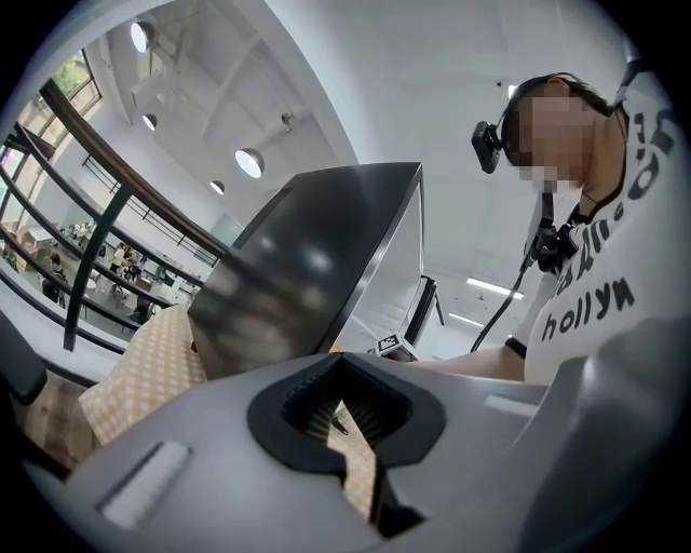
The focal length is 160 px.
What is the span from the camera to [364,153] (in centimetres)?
126.0

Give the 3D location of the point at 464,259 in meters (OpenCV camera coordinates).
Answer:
(2.923, -0.367, 3.399)

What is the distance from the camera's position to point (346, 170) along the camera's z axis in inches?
11.41

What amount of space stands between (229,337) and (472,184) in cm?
326.4

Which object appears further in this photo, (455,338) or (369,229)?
(455,338)

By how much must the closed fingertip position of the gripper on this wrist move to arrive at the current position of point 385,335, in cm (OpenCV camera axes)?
(12.2, 13.4, 36.8)

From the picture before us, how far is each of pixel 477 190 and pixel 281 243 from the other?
3.199 m

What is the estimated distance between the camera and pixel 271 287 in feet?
0.643

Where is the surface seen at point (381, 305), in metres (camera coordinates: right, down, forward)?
(0.126, 0.101, 0.530)

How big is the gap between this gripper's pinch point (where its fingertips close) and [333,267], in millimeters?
94

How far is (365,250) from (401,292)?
0.399 metres

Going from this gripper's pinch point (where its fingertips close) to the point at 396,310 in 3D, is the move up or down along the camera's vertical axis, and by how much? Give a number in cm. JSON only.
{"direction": "down", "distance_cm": 6.2}

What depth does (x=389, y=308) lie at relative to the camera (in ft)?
1.688

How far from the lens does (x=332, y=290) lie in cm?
16.3

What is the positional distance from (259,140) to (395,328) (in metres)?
3.932

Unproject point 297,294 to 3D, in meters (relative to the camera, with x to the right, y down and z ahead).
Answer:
(-0.051, 0.022, 0.176)

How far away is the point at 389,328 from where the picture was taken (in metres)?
0.484

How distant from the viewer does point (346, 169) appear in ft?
0.960

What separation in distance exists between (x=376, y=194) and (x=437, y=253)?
4.209 m

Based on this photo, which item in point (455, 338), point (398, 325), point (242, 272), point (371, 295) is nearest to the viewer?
point (242, 272)

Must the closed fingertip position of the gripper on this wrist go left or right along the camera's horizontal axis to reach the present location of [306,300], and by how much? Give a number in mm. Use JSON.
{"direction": "left", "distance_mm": 48}

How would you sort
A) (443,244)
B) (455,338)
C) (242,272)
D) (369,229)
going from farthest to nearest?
(455,338), (443,244), (242,272), (369,229)

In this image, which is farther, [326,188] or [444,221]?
[444,221]

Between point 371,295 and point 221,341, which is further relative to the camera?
point 371,295

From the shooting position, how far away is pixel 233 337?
17.8 centimetres

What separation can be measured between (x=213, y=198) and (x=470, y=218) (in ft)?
20.958

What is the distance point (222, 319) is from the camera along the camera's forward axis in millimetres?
201
